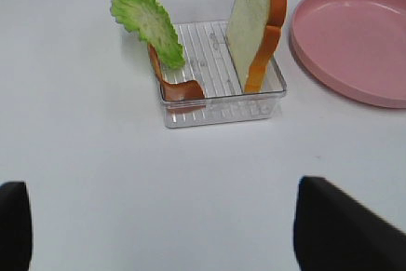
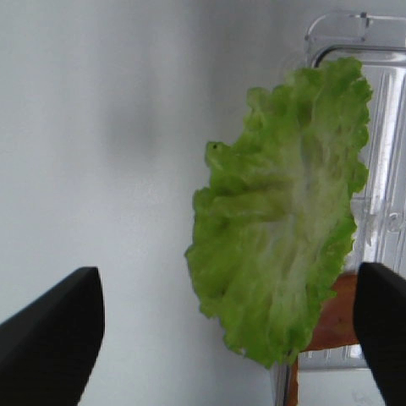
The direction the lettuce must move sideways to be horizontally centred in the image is left.
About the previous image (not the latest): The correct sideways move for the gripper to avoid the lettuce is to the right.
